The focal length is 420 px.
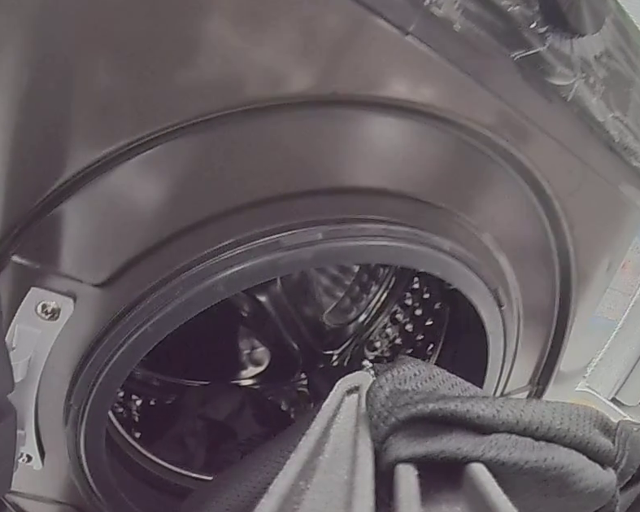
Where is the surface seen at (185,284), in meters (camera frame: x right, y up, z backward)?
(-0.066, -0.015, -0.208)

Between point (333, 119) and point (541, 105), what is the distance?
13.0 cm

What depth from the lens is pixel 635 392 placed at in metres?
1.80

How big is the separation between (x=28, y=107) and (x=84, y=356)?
0.13 m

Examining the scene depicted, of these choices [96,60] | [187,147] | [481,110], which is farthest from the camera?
[481,110]

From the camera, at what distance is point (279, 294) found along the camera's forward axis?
1.904 feet

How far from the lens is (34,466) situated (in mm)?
234

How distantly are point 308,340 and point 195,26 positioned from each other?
54.8 centimetres

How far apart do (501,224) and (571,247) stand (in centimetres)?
7.7

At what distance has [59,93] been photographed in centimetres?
14.5

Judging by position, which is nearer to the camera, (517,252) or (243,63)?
(243,63)

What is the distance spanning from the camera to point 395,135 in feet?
0.69

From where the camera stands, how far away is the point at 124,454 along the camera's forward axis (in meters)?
0.32

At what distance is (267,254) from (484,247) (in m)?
0.15

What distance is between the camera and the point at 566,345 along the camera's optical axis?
1.175ft

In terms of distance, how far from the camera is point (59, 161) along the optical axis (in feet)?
0.52

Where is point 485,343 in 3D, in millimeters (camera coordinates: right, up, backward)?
(126, -72, -318)

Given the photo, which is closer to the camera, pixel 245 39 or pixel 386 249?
pixel 245 39

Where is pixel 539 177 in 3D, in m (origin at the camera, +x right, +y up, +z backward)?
(0.141, 0.047, -0.246)

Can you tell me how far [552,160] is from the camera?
0.802ft

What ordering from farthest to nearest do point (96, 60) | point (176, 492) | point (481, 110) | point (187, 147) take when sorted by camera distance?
1. point (176, 492)
2. point (481, 110)
3. point (187, 147)
4. point (96, 60)

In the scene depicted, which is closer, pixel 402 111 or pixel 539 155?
pixel 402 111

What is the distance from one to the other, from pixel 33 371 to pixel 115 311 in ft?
0.19
